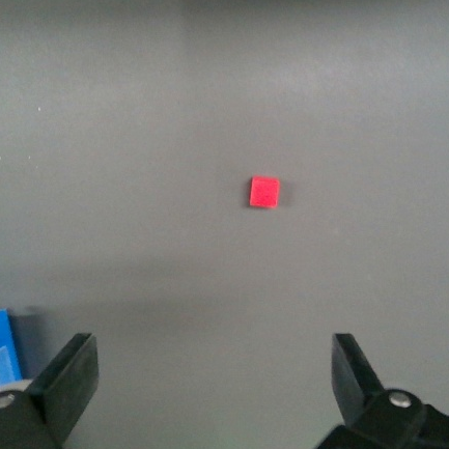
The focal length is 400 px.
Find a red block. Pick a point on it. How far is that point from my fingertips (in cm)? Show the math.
Where the fingertips would meet: at (206, 353), depth ~ 16.4 cm
Red block: at (263, 187), depth ~ 55.8 cm
Ahead = object depth - fingertip depth = 55.8 - 16.4 = 39.4 cm
Right of the fingertips ~ 5.4 cm
Down from the fingertips ~ -8.7 cm
Straight-line distance = sqrt(ahead**2 + right**2 + down**2) = sqrt(39.4**2 + 5.4**2 + (-8.7)**2) = 40.7 cm
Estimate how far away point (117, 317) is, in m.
0.607
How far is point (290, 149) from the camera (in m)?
0.563
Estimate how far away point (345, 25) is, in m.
0.535
